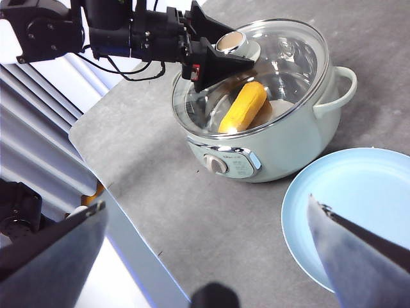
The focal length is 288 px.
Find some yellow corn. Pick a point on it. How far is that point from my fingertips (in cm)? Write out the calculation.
Where the fingertips would meet: pixel (209, 208), depth ~ 13.4 cm
Yellow corn: pixel (243, 106), depth ~ 46.3 cm
Forward = object depth - fingertip depth = 46.3 - 13.4 = 32.9 cm
Right of the fingertips ~ 5.4 cm
Down from the fingertips ~ -10.1 cm
Distance = sqrt(forward**2 + right**2 + down**2) = sqrt(32.9**2 + 5.4**2 + (-10.1)**2) = 34.8 cm
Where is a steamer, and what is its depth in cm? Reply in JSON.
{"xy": [269, 137], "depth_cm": 36.1}
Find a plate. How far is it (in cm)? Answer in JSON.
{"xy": [358, 212], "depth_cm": 37.5}
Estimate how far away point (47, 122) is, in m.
1.489
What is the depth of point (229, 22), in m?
0.800
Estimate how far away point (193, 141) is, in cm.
41.5
